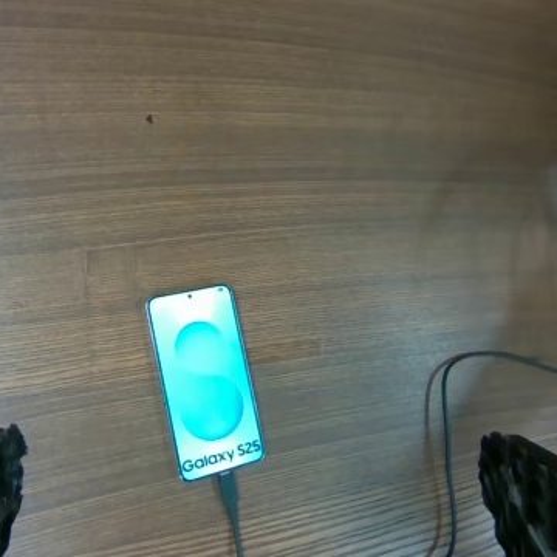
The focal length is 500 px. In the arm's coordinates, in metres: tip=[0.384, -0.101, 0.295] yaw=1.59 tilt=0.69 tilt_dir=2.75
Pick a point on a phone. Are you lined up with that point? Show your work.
Phone: pixel (200, 348)
Spot straight below the gripper: (132, 387)
Error right in the picture ≈ 0.051 m
Error up in the picture ≈ 0.030 m
Picture right, in the arm's axes = (cos(yaw), sin(yaw)) = (cos(1.59), sin(1.59)) = (-0.019, 1.000)
Picture up, in the arm's axes = (-sin(yaw), cos(yaw)) = (-1.000, -0.019)
Move = error right × picture right + error up × picture up = 0.051 × (-0.019, 1.000) + 0.030 × (-1.000, -0.019) = (-0.031, 0.050) m
New position = tip + move = (0.384, -0.101) + (-0.031, 0.050) = (0.353, -0.051) m
Length of the move = √((-0.031)² + 0.050²) = 0.059 m
Lined up (within 0.02 m)? 0.059 ≥ 0.02, so no
